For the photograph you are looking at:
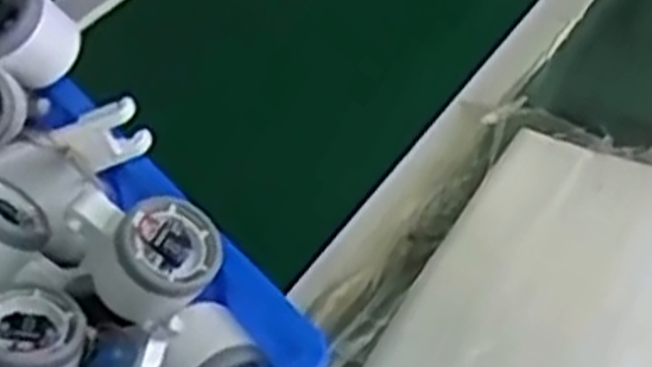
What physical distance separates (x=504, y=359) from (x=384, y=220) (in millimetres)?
141

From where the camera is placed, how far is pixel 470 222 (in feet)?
2.34

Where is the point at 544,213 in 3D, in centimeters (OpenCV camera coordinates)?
(15.3, 2.1, 72.3)

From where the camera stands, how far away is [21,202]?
64.8cm

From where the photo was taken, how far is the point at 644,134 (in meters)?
0.80

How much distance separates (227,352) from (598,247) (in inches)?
10.73

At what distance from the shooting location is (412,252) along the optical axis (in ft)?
2.29

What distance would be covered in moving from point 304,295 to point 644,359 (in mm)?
225

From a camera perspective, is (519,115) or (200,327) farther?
(519,115)

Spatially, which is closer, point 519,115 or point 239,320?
point 239,320

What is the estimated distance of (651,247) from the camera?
69.9cm

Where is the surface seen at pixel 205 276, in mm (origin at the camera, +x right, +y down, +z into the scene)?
(-66, 51, 586)

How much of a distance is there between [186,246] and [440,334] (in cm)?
16.8

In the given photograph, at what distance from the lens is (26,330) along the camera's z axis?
58.2cm

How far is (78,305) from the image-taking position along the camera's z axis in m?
0.61

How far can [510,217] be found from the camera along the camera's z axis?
2.366 ft

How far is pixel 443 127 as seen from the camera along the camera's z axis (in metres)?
0.79

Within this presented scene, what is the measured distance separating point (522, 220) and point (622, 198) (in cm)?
7.7

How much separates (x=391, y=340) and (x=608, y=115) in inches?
11.79

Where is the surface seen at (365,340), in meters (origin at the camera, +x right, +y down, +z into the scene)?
(0.025, 0.098, 0.652)
